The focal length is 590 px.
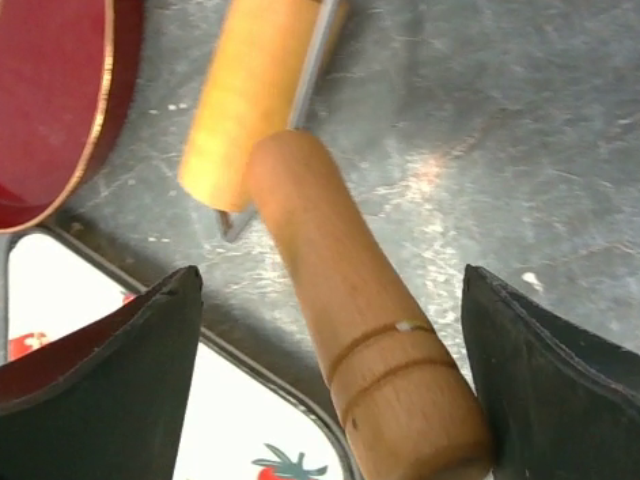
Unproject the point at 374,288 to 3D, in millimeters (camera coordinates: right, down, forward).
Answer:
(13, 11, 138)

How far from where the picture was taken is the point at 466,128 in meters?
0.214

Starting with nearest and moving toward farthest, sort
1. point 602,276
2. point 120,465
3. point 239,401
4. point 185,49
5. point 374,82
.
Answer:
point 120,465 < point 602,276 < point 374,82 < point 185,49 < point 239,401

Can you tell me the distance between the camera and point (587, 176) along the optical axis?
0.198 m

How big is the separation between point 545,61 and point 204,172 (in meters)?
0.133

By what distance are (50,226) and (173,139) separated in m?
0.116

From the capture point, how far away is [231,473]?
348mm

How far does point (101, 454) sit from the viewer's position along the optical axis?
0.089m

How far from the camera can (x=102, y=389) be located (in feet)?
0.290

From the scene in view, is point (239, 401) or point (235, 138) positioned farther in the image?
point (239, 401)

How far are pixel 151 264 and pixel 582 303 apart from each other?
0.225 metres

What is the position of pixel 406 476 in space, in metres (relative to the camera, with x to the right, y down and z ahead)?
(0.016, 0.044, 0.111)

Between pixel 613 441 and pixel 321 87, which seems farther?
pixel 321 87

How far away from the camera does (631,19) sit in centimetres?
17.6

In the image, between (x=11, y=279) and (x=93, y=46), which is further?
(x=11, y=279)

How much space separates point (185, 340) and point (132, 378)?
3.5cm

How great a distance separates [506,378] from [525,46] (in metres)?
0.129

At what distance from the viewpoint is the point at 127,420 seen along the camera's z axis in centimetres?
9.9

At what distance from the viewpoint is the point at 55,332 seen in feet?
1.319

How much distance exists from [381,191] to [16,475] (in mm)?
191

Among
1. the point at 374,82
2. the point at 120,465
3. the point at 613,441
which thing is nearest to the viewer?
the point at 613,441

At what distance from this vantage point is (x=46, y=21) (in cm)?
31.1

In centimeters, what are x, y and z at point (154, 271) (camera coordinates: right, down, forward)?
(-9.3, 1.7, 33.3)
